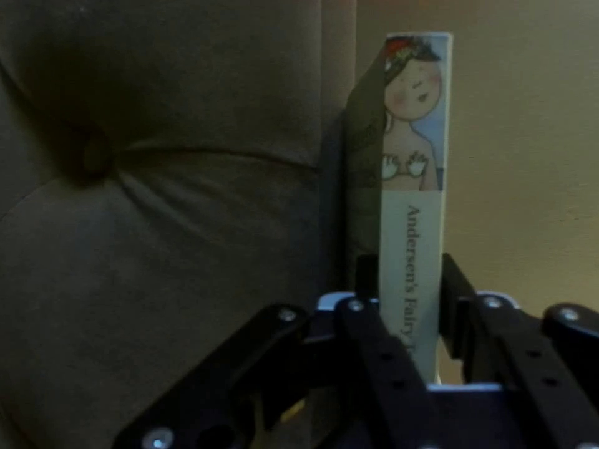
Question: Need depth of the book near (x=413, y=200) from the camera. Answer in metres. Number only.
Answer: 0.139

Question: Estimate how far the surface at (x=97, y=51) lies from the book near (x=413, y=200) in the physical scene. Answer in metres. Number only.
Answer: 0.136

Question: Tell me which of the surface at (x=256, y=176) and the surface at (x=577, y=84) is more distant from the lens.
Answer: surface at (x=577, y=84)

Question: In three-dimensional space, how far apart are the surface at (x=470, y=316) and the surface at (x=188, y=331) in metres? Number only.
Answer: 0.102

